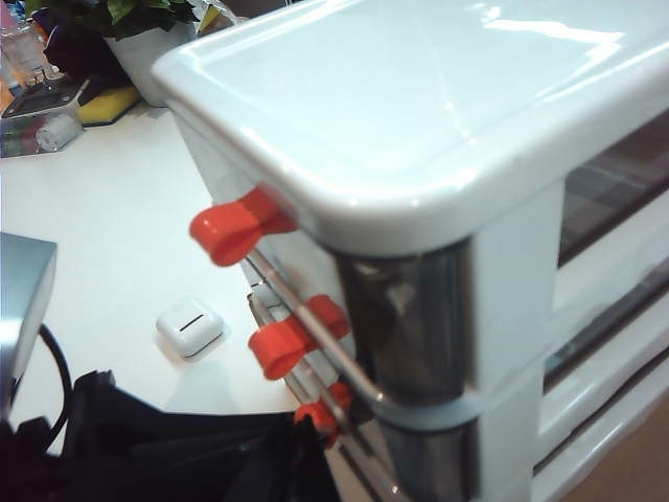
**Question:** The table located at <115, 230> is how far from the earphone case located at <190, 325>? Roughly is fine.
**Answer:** ~25 centimeters

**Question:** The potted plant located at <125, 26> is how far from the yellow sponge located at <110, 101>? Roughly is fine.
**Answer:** ~20 centimeters

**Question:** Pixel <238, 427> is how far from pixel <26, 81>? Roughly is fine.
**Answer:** ~119 centimeters

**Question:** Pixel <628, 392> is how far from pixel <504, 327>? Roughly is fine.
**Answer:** ~13 centimeters

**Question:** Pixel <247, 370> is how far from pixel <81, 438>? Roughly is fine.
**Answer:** ~20 centimeters

